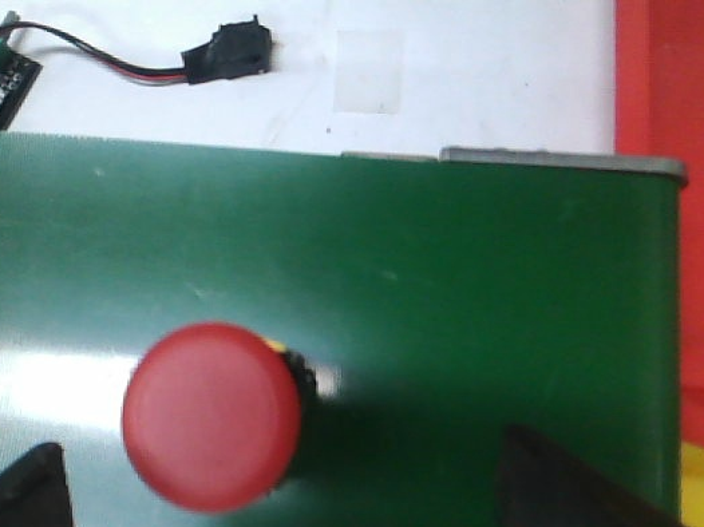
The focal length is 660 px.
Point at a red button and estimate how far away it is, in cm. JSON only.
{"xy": [213, 404], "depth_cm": 11.3}
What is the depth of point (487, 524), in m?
0.198
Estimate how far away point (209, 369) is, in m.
0.115
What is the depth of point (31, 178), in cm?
23.1
